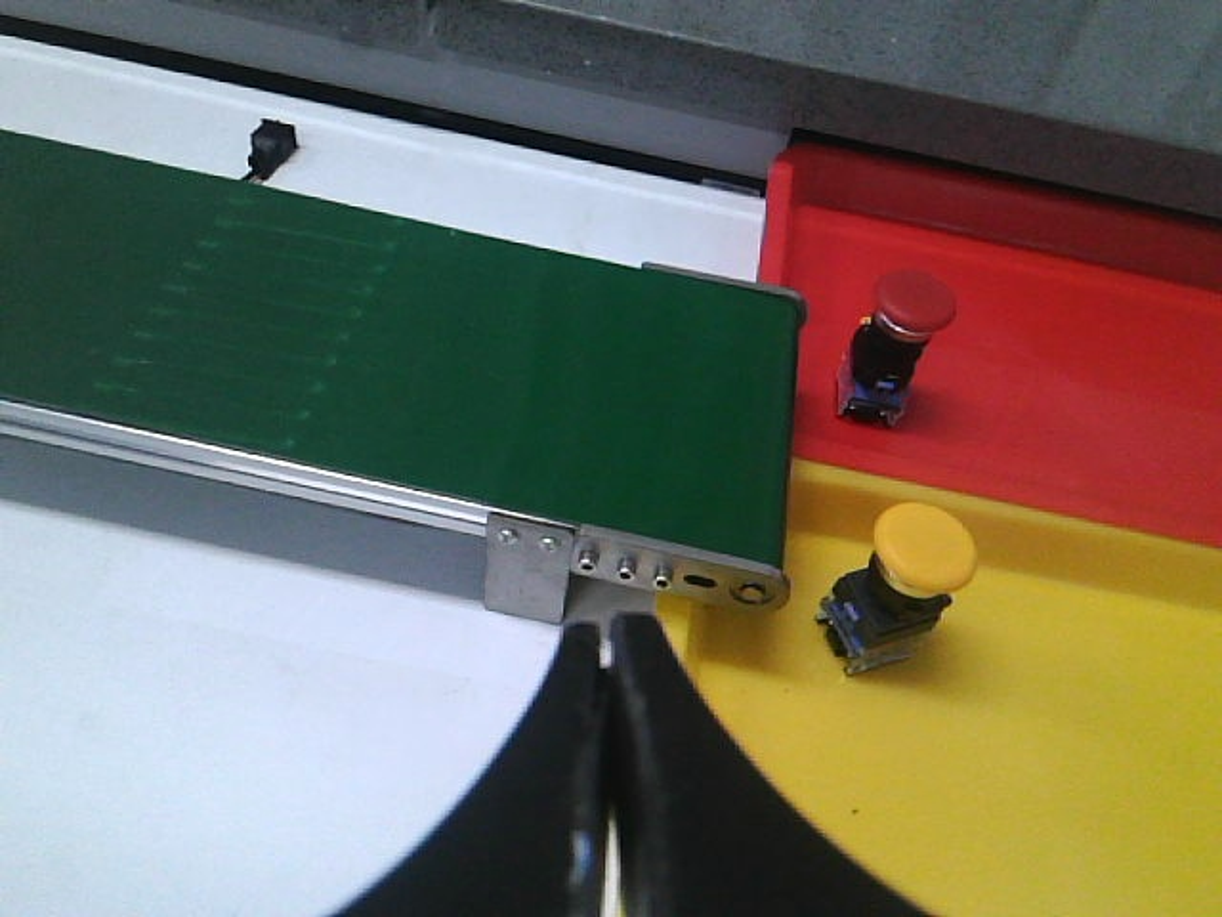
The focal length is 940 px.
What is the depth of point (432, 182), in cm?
57.1
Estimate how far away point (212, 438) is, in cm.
34.9
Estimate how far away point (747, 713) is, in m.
0.377
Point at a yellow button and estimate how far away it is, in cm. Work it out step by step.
Pixel: (923, 545)
Edge pixels: (913, 502), (936, 593)
Span in pixels = sqrt((936 - 913)^2 + (593 - 502)^2) = 94 px
Actual span: about 3.6 cm
Depth = focal length * actual span / span in pixels = 940 * 3.6 / 94 = 36.0 cm
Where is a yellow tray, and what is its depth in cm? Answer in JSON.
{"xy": [1024, 768], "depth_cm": 37.4}
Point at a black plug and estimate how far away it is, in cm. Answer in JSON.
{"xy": [273, 142], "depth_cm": 55.9}
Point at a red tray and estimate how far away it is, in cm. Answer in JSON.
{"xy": [1066, 396], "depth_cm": 51.1}
